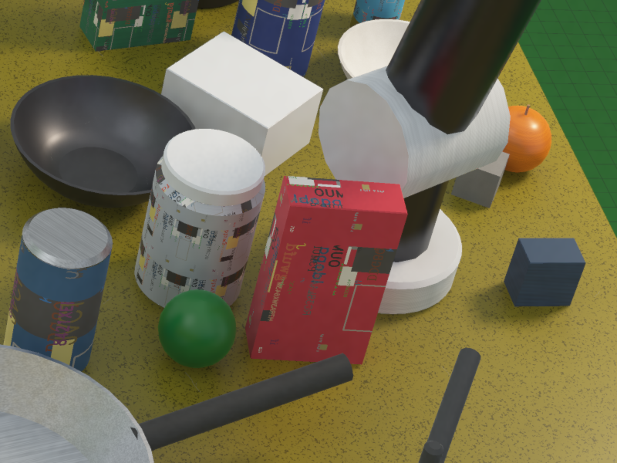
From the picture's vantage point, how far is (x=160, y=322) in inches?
70.03

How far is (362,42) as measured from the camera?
7.034 feet

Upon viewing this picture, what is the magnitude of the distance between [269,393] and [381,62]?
53.3 centimetres

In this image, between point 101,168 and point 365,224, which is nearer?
point 365,224

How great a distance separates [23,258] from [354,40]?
1.773ft

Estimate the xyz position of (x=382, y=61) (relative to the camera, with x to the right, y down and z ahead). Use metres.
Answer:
(0.069, -0.157, 2.154)

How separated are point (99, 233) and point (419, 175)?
0.259 metres

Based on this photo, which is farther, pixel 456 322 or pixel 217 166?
pixel 456 322

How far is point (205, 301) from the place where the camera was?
1770 mm

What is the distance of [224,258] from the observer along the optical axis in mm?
1806

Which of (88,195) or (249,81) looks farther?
(249,81)

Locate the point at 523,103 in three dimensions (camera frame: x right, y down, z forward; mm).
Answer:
(199, -119, 2163)

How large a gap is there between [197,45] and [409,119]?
0.396 meters

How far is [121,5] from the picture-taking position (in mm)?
2063

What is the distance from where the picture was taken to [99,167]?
1957 millimetres

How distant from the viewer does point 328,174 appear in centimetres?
202.0

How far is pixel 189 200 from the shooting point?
1773mm
